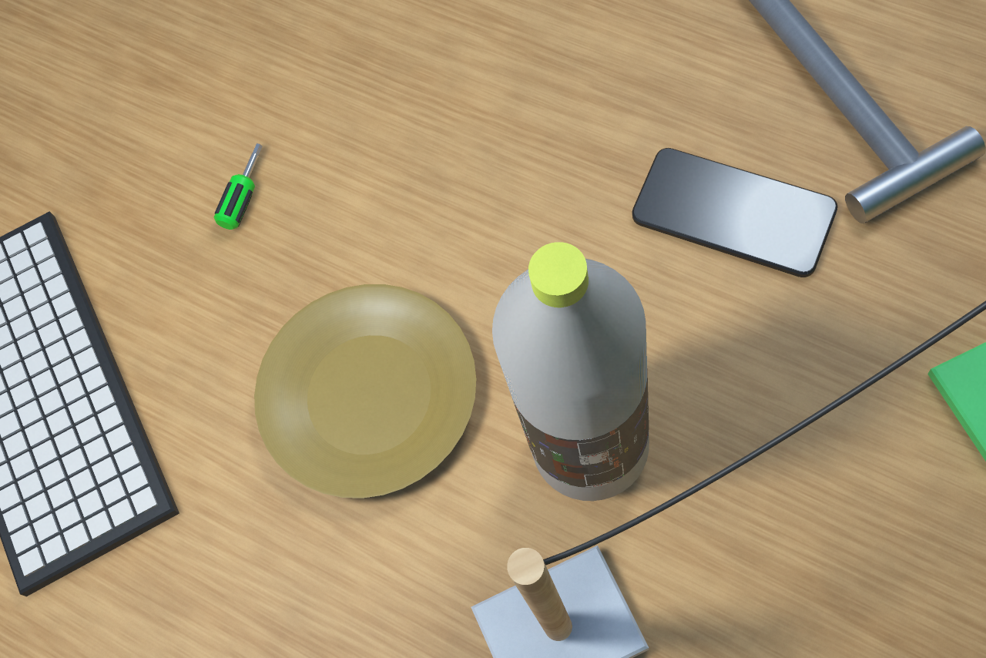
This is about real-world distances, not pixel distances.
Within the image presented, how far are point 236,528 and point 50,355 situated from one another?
0.216 meters

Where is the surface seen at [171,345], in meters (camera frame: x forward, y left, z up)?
(0.966, 0.263, -0.014)

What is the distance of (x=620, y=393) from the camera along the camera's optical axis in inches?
26.74

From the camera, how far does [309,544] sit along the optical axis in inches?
34.96

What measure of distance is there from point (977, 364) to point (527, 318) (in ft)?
1.317

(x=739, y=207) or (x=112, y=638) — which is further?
(x=739, y=207)

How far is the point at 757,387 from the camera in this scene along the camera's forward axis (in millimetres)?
889

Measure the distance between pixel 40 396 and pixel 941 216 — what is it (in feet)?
2.386

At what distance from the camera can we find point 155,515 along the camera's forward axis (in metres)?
0.898

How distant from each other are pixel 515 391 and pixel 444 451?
8.03 inches

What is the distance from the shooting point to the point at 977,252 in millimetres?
907

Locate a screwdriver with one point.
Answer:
(236, 196)

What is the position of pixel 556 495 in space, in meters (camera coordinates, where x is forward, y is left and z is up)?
(0.878, -0.047, -0.123)

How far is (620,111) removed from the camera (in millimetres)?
995

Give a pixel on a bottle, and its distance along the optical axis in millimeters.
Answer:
(577, 370), 646 millimeters

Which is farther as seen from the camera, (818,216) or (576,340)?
(818,216)

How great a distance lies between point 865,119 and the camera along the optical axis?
936mm

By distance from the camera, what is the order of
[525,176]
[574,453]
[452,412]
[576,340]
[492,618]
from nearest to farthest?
[576,340]
[574,453]
[492,618]
[452,412]
[525,176]

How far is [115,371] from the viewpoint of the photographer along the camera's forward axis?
950mm
